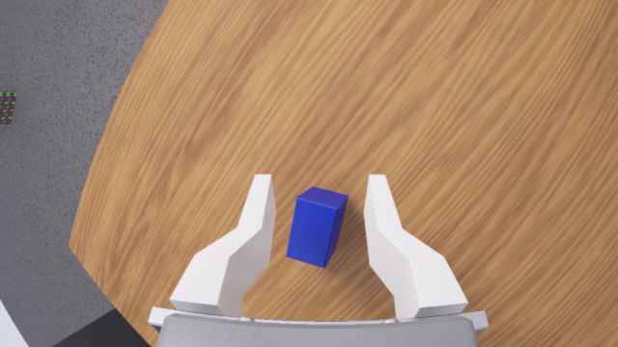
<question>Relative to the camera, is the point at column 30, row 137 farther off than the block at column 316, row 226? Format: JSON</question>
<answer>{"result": true}</answer>
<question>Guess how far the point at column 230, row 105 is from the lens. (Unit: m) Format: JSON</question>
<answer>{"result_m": 0.181}</answer>
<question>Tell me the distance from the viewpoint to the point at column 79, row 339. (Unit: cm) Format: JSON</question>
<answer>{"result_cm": 40.1}</answer>
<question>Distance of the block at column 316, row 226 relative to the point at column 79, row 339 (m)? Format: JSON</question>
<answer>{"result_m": 0.550}</answer>
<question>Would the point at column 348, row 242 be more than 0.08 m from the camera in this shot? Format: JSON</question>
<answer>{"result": true}</answer>
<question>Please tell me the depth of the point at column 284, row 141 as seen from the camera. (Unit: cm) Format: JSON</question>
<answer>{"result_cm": 17.4}</answer>
